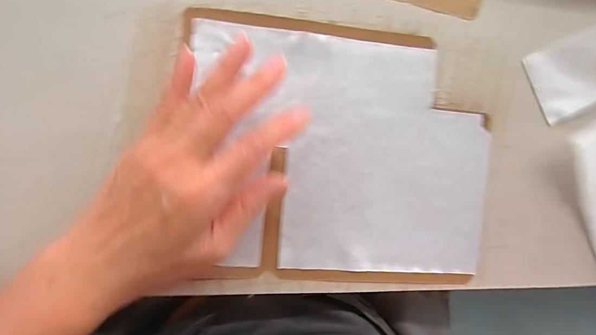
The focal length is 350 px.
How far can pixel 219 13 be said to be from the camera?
0.26m

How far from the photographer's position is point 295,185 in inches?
10.56

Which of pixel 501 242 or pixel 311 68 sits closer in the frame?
pixel 311 68

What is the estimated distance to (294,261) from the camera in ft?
0.88

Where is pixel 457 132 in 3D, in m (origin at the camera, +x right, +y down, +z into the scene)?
(0.130, -0.028, 0.288)

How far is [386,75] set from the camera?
0.908 ft

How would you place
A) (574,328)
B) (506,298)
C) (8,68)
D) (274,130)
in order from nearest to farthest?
1. (274,130)
2. (8,68)
3. (574,328)
4. (506,298)

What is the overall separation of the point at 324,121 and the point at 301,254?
0.342 ft

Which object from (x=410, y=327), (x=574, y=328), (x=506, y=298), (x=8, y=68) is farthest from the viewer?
(x=506, y=298)

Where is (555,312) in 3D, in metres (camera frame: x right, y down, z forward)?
(0.981, 0.554, 1.310)

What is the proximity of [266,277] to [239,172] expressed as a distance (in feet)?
0.36

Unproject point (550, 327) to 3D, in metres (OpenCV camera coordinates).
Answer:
(0.968, 0.612, 1.312)

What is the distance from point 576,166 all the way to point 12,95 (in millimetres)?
427

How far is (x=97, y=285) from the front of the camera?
18.6 cm

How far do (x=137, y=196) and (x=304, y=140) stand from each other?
0.415 ft

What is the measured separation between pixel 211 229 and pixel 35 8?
19.4 centimetres

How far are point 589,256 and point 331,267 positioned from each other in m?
0.23

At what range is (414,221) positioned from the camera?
283mm

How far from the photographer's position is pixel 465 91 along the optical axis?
288 millimetres

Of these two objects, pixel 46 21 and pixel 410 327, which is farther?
pixel 410 327

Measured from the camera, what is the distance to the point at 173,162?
189 mm

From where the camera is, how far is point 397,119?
0.914ft

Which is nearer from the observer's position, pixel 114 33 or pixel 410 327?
pixel 114 33
